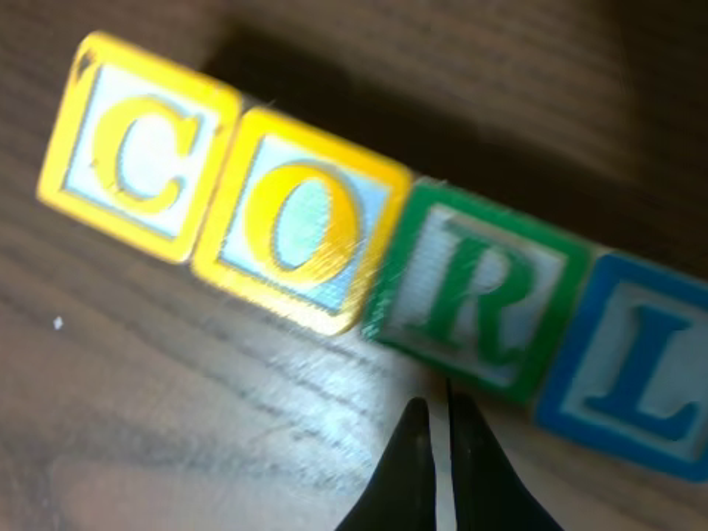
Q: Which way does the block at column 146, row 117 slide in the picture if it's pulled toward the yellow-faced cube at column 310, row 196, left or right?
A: Right
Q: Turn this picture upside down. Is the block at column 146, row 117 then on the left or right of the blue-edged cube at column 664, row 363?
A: Right
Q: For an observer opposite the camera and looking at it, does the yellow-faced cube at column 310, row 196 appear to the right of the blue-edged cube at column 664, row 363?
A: Yes
